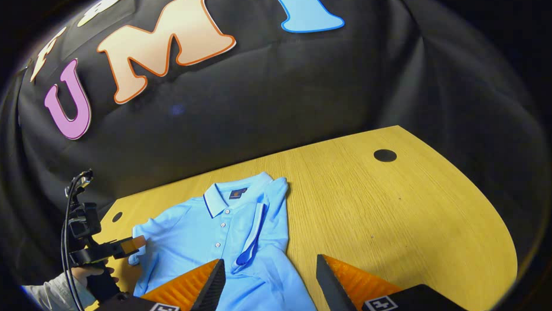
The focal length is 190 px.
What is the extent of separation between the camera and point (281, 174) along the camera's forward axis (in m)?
0.426

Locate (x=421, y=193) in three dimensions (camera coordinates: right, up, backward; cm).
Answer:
(27.4, -6.7, -26.9)

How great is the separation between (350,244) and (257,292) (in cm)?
15.3

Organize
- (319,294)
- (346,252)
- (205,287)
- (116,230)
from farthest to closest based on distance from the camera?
(116,230) > (346,252) > (319,294) > (205,287)

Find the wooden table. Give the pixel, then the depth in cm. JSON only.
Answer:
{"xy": [409, 223], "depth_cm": 22.5}

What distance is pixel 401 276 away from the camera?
0.507 ft

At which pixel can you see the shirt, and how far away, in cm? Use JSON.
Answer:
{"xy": [250, 282], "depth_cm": 20.0}

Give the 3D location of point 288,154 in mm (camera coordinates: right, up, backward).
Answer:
(35, 3, -500)

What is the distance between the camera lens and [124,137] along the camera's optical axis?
1.363ft

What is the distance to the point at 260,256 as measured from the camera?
226mm

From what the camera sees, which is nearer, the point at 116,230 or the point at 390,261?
the point at 390,261

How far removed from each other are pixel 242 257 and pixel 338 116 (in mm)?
454

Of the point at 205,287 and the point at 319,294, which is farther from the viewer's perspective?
the point at 319,294

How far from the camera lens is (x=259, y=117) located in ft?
1.525

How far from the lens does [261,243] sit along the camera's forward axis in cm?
25.6

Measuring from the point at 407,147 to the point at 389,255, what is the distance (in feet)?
1.097

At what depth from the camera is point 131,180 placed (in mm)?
491

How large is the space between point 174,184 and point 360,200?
50.4 centimetres

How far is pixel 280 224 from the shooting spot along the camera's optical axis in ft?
0.940
